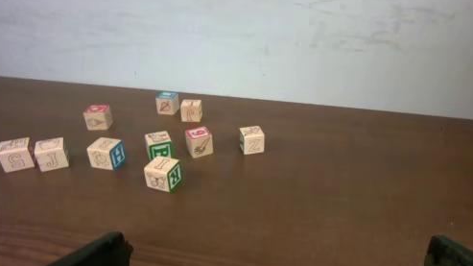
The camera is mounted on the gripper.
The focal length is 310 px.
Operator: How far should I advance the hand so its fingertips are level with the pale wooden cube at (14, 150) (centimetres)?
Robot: 26.5 centimetres
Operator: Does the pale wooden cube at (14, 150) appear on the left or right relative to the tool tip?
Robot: Left
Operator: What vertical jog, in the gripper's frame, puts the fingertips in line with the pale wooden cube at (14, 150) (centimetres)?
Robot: 10.4 centimetres down
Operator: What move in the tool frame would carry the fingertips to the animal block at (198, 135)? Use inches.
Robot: 4.3 inches to the left / 4.3 inches down / 12.6 inches forward
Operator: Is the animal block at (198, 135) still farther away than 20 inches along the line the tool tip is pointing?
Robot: No
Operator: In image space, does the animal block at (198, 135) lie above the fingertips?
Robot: Yes
